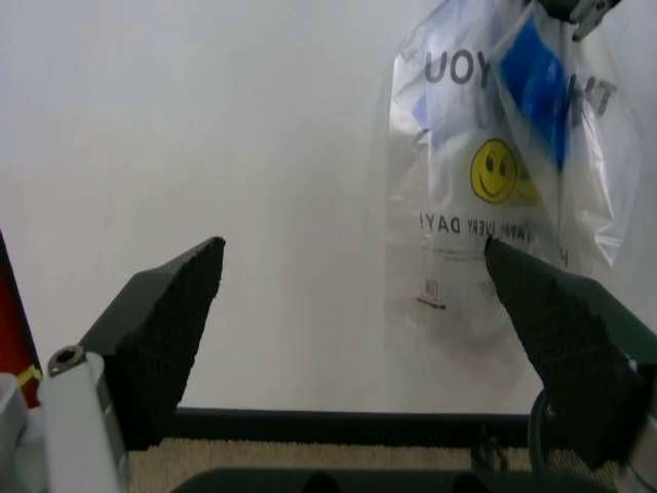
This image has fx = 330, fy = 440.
pixel (601,110) camera range ... 35.1 cm
pixel (267,285) distance from lens ... 52.6 cm
depth order pixel (549,30) vs pixel (92,41) - farther ... pixel (92,41)
further back: pixel (290,28) or pixel (470,361) ... pixel (470,361)
pixel (295,399) z distance from camera ... 57.7 cm
range pixel (290,28) to pixel (295,399) ... 43.4 cm
est. distance pixel (92,41) to pixel (267,285) ... 34.8 cm
